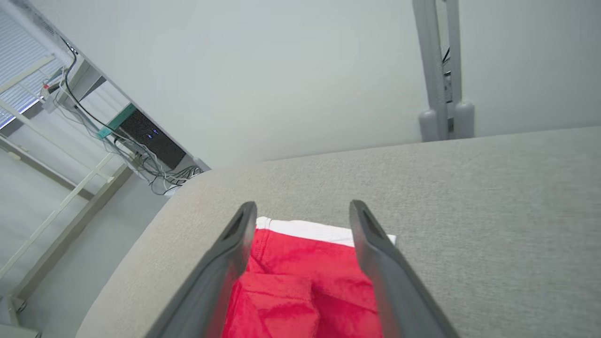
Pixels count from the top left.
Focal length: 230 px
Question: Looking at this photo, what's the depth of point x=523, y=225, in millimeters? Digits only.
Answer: 195

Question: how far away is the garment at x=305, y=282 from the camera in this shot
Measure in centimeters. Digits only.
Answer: 20.4

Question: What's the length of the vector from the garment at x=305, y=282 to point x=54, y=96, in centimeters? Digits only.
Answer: 153.8

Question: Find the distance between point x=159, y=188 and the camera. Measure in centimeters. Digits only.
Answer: 153.9

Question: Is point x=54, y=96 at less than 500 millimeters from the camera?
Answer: no

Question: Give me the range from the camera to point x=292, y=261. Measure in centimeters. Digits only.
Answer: 22.9

